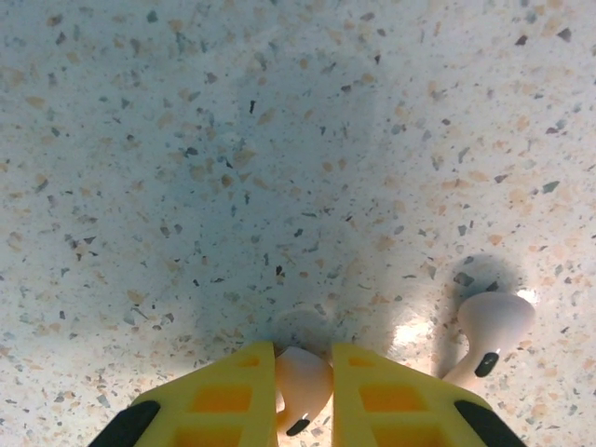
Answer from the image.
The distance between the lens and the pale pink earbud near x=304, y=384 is 8 centimeters.
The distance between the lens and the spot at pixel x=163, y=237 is 9 centimeters.
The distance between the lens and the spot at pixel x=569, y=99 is 8 centimeters.
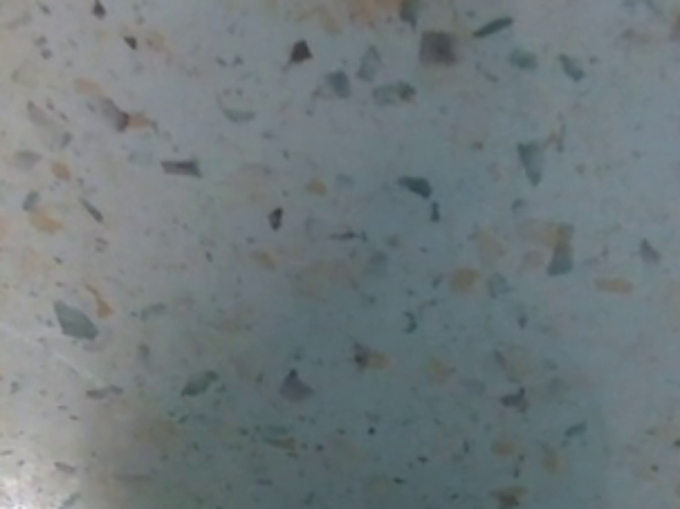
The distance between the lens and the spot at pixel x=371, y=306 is 8 centimeters.
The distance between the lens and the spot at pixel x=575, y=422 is 8 centimeters.
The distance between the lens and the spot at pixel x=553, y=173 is 8 centimeters.
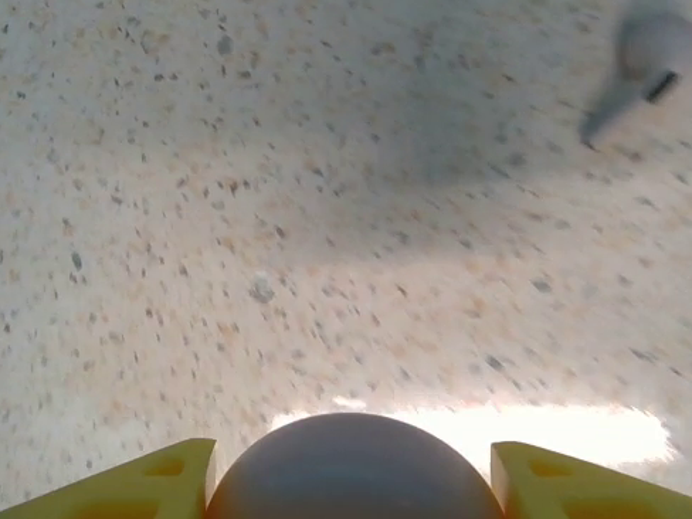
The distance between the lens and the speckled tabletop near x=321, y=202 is 16 centimeters.
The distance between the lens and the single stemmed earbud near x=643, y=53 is 13 centimeters.
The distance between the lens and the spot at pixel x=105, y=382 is 19 centimeters.
